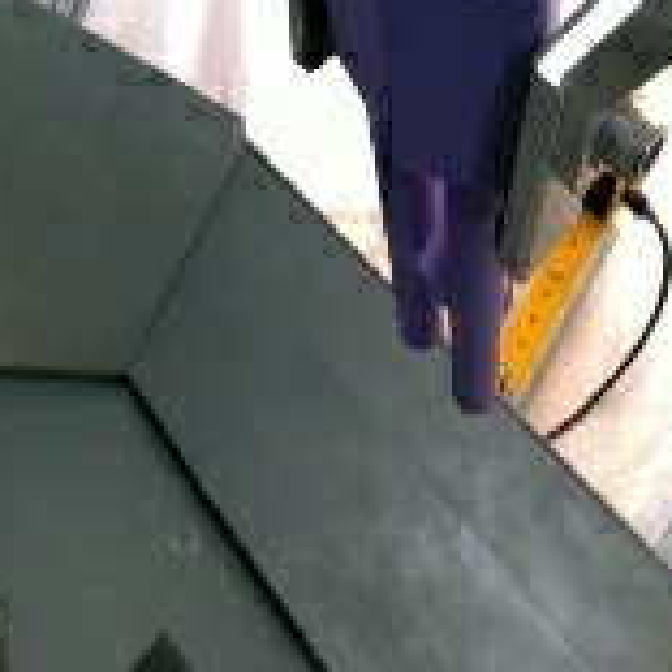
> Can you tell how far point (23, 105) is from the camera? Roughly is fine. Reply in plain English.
48 centimetres or so.
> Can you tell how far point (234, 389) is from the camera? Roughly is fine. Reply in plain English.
53 centimetres or so.
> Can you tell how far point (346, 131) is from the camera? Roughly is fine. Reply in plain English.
70 centimetres or so.
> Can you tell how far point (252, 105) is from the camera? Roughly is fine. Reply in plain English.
76 centimetres or so.
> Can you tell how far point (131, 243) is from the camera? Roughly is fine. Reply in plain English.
55 centimetres or so.
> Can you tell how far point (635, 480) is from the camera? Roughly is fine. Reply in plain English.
54 centimetres or so.
